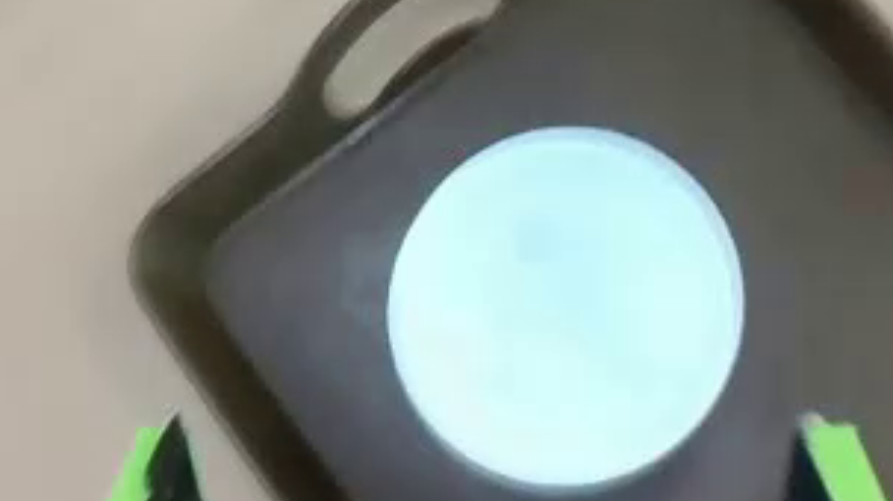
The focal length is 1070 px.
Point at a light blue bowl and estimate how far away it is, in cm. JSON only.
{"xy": [561, 307], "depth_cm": 34.4}
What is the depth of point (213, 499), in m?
0.388
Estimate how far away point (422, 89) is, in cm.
42.2
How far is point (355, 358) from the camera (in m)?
0.395
